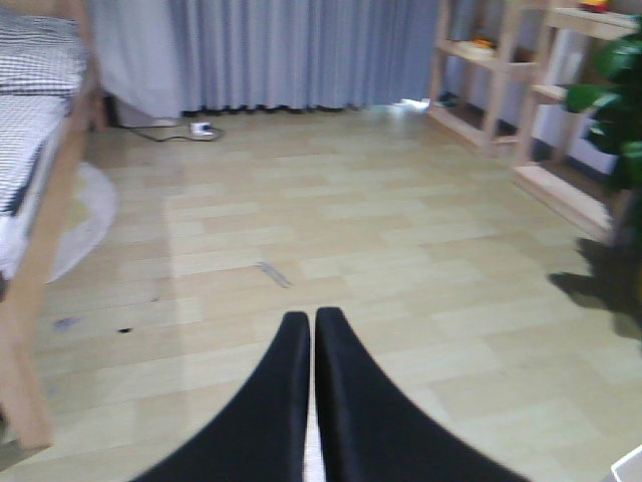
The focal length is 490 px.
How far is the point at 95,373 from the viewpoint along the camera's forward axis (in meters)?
1.172

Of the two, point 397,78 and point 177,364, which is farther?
point 397,78

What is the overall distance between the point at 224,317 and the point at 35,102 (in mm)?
956

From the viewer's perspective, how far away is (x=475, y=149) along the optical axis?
2.798 metres

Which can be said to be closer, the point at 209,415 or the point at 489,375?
the point at 209,415

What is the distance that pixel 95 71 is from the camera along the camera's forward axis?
8.704ft

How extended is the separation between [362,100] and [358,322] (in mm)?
2178

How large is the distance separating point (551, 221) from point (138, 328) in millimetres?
1725

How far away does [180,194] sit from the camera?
2.201 metres

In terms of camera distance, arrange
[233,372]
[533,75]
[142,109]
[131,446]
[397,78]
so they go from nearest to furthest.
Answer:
[131,446] < [233,372] < [533,75] < [142,109] < [397,78]

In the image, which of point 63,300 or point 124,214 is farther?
point 124,214

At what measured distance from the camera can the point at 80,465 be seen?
3.223ft

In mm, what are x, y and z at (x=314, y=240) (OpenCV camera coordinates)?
(13, 80, 1930)

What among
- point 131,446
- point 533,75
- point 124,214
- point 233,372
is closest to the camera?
point 131,446

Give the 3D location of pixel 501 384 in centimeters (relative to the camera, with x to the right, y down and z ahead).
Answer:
(51.2, 44.3, 135.7)

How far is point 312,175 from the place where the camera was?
8.042 feet

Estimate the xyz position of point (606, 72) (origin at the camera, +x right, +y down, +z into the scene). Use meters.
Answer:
(0.893, -0.446, 1.524)

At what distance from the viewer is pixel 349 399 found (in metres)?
0.080

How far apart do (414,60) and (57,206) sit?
8.624 ft

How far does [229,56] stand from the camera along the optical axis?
9.882 ft

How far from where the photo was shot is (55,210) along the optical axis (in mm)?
1397

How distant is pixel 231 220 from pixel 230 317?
1.952 feet

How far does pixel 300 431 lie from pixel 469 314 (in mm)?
1635
